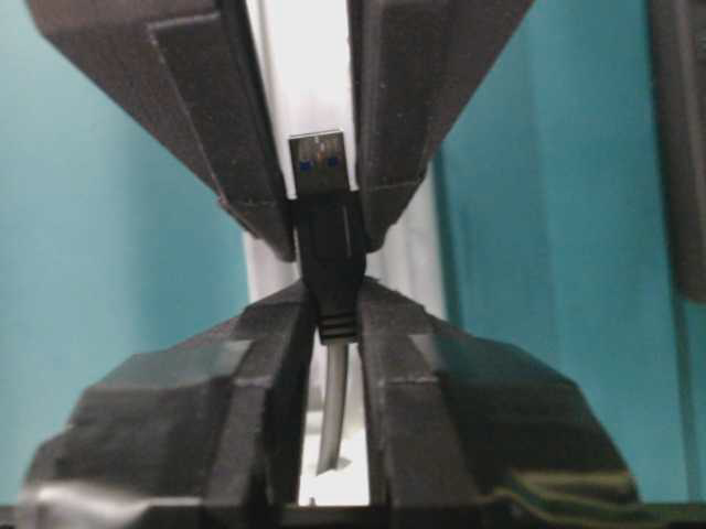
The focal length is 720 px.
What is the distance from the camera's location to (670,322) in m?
0.258

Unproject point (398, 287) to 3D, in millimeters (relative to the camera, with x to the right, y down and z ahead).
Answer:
(16, 4, 224)

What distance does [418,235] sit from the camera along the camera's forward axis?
22.4 centimetres

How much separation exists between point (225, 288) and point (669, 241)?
15.9 centimetres

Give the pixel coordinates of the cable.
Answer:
[337, 407]

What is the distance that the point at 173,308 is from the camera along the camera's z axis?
248mm

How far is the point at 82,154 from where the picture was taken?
0.806 feet

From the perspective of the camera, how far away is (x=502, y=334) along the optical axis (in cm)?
25.2

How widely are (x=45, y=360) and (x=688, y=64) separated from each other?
0.239 metres

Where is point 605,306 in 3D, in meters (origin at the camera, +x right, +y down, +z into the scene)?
(0.091, 0.011, 0.255)

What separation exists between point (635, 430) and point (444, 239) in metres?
0.097

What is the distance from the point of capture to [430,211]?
0.225 meters

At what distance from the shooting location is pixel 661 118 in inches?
9.91

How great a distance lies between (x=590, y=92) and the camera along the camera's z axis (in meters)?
0.255

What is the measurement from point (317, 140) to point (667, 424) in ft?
0.596
